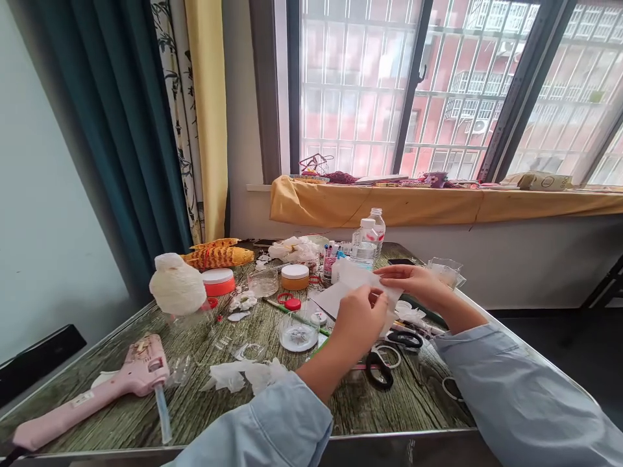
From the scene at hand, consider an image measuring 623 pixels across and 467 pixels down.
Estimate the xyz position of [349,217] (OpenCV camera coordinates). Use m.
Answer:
(0.145, -0.079, 0.762)

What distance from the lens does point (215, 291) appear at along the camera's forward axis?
48.2cm

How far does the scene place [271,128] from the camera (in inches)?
27.27

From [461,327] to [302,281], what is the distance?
1.102ft

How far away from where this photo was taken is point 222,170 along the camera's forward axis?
66.7 cm

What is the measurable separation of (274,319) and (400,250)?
1.937ft

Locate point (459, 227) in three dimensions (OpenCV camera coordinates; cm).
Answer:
(68.2, -3.4, 89.2)

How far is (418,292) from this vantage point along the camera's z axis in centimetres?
30.4

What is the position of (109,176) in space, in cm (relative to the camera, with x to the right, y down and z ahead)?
(-48.9, -18.5, 54.7)

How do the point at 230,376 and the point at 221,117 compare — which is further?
the point at 221,117

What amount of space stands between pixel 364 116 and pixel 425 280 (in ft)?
5.03

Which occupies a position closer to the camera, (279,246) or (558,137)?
(279,246)

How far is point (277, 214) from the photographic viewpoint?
691 mm

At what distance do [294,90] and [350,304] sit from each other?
1.45m

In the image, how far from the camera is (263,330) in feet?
1.25

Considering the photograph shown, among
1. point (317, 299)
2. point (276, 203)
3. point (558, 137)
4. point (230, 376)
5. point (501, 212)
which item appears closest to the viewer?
point (230, 376)

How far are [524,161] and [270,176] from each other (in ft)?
7.29

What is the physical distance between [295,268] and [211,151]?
0.48m

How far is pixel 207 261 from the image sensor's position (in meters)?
0.52

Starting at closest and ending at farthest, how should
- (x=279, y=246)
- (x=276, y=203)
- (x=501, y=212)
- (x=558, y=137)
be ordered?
(x=279, y=246), (x=276, y=203), (x=501, y=212), (x=558, y=137)

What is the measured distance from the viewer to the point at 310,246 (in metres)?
0.58

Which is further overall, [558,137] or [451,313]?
[558,137]

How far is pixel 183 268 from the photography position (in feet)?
1.16
